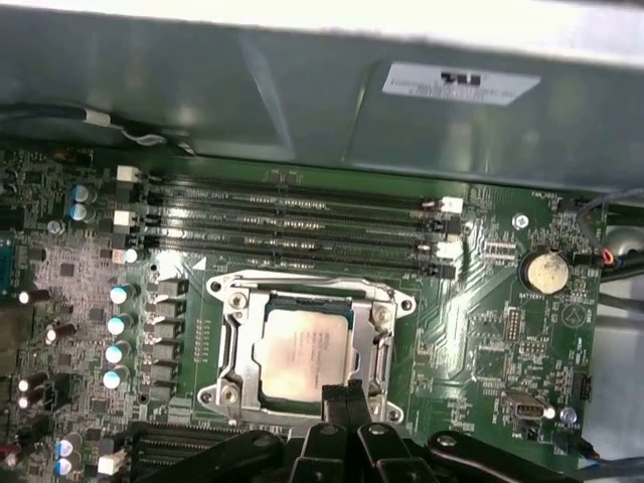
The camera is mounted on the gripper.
From the lens, the closed cpu cover at column 236, row 332 is about 19.4 centimeters away.
The depth of the spot at column 554, row 284 is 19.2 centimeters.
In camera coordinates, the spot at column 113, row 84 has a depth of 11.4 centimeters.
The direct distance between the spot at column 155, row 223 and the closed cpu cover at column 236, row 332 works out to 6.5 centimeters.
Comparing how far the spot at column 155, row 223 and the spot at column 32, row 123 are from the camera, the nearer is the spot at column 32, row 123.
